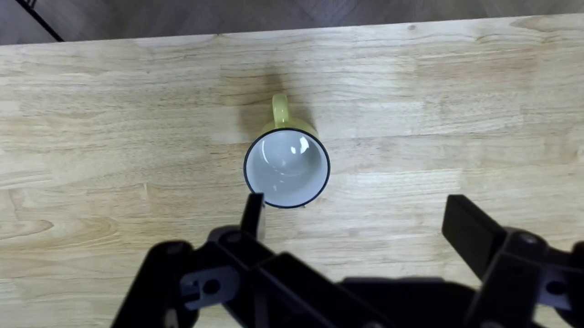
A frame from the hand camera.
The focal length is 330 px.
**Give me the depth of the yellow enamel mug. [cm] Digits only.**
45.2

